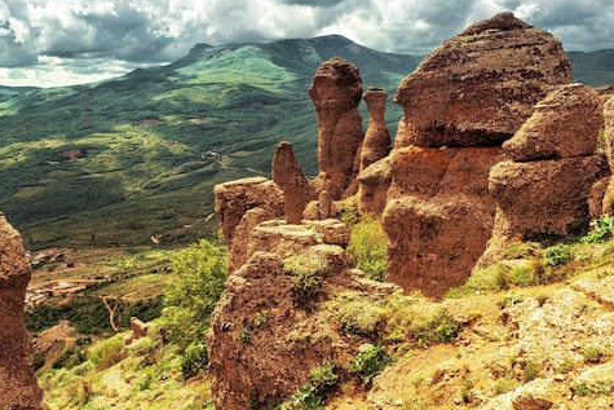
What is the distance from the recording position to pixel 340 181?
61.4m

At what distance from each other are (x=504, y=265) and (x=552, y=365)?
22.9 ft

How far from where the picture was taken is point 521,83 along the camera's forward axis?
26.7 metres

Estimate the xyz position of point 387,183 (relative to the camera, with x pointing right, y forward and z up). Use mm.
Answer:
(7722, 46314, 2151)

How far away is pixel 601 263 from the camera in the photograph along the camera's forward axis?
577 inches

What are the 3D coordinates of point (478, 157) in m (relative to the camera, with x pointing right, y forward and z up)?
(9.84, 27.76, 2.76)

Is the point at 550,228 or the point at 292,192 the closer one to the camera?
the point at 550,228

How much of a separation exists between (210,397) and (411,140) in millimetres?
19680

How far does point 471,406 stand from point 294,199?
4549cm

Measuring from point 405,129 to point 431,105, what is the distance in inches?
113

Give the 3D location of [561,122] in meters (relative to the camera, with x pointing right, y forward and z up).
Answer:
(10.53, 20.24, 3.45)

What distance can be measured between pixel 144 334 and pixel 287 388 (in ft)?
124

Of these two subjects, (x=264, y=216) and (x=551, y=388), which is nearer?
(x=551, y=388)

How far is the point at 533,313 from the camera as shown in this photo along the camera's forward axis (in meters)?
13.3

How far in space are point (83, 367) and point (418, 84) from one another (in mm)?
42011

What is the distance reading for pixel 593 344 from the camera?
11.2 m

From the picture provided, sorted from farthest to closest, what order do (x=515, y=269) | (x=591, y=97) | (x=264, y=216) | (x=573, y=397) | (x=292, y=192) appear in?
(x=292, y=192)
(x=264, y=216)
(x=591, y=97)
(x=515, y=269)
(x=573, y=397)

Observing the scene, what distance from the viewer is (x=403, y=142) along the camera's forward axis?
31.8 metres

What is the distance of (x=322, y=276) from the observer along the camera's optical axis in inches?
711

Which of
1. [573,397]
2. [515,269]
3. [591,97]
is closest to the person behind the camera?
[573,397]

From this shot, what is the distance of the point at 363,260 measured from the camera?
40.2 metres

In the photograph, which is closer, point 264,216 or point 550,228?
point 550,228

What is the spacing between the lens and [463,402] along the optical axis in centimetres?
1225
